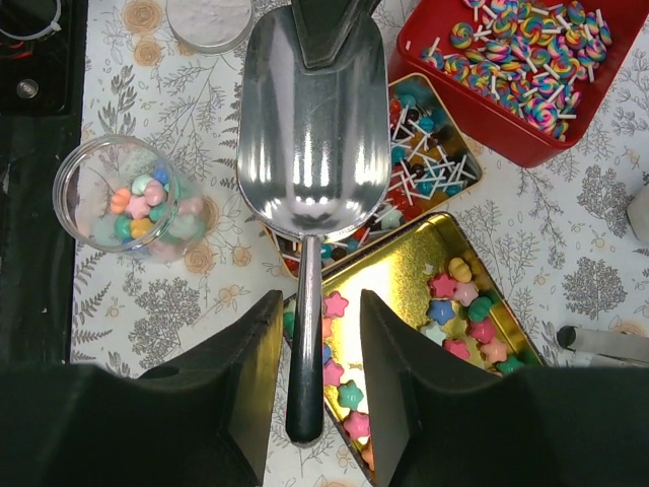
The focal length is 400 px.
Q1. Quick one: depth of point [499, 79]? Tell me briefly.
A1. Point [499, 79] sits about 15.5 inches away.

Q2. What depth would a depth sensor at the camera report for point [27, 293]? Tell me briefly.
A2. About 14.3 inches from the camera.

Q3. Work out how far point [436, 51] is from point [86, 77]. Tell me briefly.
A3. Around 13.7 inches.

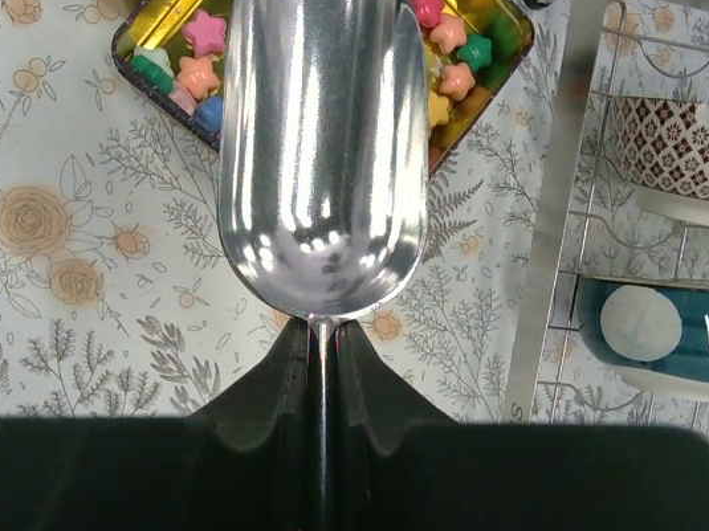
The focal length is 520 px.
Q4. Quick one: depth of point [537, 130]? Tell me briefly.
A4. Point [537, 130] sits about 14.6 inches away.

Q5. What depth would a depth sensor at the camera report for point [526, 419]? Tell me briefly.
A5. About 12.8 inches from the camera.

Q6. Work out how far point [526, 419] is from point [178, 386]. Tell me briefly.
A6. Around 8.6 inches.

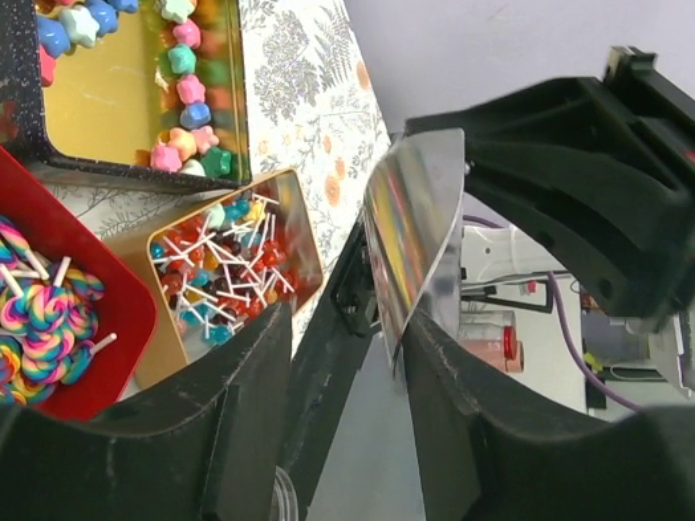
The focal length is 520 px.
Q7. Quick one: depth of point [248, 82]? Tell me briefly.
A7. Point [248, 82] sits about 19.2 inches away.

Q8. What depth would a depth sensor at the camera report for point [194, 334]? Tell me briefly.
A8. About 15.5 inches from the camera.

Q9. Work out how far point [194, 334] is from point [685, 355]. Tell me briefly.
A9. Around 12.7 inches.

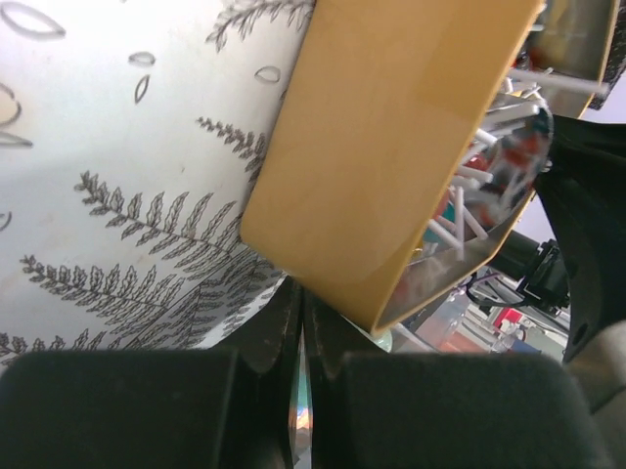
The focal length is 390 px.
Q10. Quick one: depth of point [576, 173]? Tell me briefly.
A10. Point [576, 173] sits about 5.6 inches away.

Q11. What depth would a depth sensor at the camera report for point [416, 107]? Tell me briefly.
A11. About 3.4 inches from the camera.

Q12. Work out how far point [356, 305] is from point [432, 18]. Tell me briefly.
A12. Around 2.7 inches.

